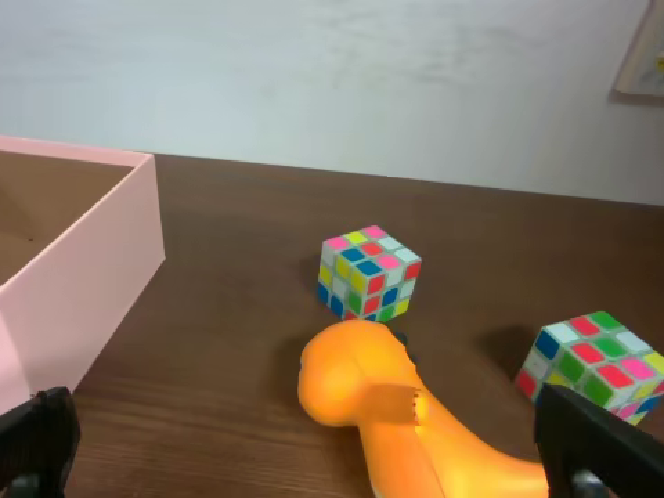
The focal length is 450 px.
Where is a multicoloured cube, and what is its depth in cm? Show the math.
Pixel: (589, 357)
Edges: (541, 333), (644, 415)
Size in the image = sqrt((644 - 541)^2 + (415 - 333)^2) = 132 px
Physical size ≈ 8.1 cm
Depth = focal length * physical size / size in the image = 450 * 8.1 / 132 = 27.6 cm
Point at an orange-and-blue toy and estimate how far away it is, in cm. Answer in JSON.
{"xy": [364, 392], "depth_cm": 24.0}
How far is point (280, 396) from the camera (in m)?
0.299
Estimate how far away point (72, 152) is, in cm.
37.2
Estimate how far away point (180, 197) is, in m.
0.525
